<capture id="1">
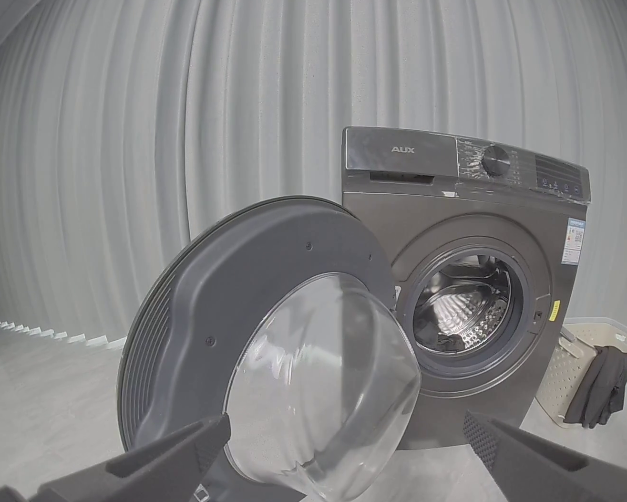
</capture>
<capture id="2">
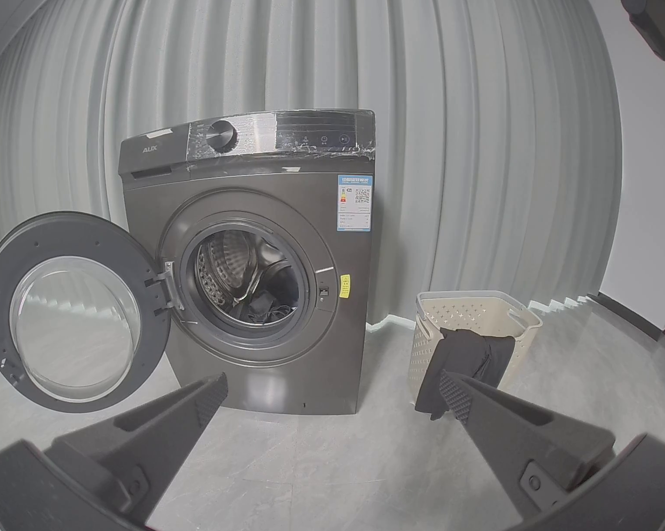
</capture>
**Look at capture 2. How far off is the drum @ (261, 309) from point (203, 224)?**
approx. 371 mm

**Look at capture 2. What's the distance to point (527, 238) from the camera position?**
approx. 1073 mm

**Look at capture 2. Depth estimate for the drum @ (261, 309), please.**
approx. 731 mm

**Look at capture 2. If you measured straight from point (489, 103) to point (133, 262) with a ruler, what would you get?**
approx. 1481 mm

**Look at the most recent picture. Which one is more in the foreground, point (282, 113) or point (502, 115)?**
point (282, 113)

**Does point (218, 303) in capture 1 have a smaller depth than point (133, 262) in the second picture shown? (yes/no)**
yes

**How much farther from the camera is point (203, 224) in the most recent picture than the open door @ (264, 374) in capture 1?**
248 mm

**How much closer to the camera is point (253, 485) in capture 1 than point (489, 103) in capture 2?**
596 mm

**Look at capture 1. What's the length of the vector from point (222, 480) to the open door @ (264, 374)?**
approx. 134 mm

